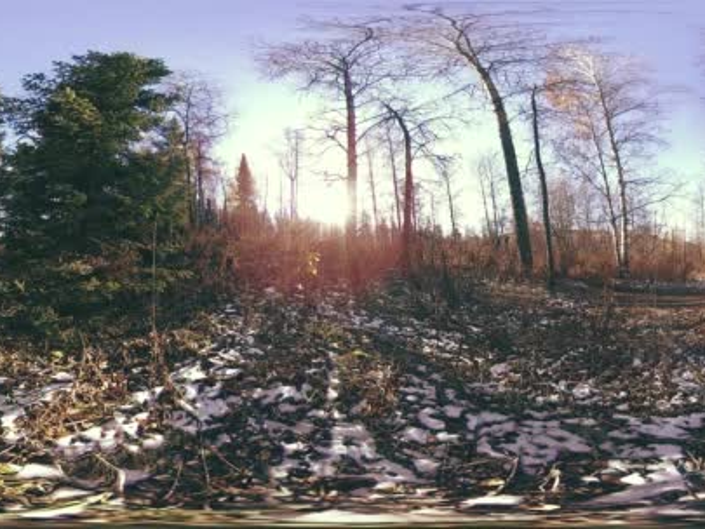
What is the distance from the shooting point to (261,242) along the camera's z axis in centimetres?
951

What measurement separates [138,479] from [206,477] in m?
0.43

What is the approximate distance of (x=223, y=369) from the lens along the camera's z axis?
5.99 meters

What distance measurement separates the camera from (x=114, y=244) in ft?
23.4

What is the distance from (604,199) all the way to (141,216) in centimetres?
1443

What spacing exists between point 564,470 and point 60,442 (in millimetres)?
3619

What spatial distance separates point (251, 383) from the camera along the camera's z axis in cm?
567

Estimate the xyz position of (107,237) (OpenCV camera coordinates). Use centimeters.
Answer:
(-283, -31, 712)

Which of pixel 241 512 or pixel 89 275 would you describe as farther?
pixel 89 275

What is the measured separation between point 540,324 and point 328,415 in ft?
12.1

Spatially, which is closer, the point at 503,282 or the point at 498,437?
the point at 498,437

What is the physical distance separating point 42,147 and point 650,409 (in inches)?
268

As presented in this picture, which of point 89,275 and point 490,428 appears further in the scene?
point 89,275

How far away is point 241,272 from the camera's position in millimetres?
8755

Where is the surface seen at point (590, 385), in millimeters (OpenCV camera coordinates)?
(2313, 1174, 6003)

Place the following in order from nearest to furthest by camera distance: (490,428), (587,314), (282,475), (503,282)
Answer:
(282,475) → (490,428) → (587,314) → (503,282)

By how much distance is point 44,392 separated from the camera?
5558mm

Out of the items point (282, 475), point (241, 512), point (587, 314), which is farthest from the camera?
point (587, 314)

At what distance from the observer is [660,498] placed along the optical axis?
367 cm

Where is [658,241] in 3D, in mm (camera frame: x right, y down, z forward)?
(6353, -486, 12838)

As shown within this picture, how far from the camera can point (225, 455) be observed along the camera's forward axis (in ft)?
14.6

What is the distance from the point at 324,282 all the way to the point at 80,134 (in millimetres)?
3767

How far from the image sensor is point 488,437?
15.6 ft
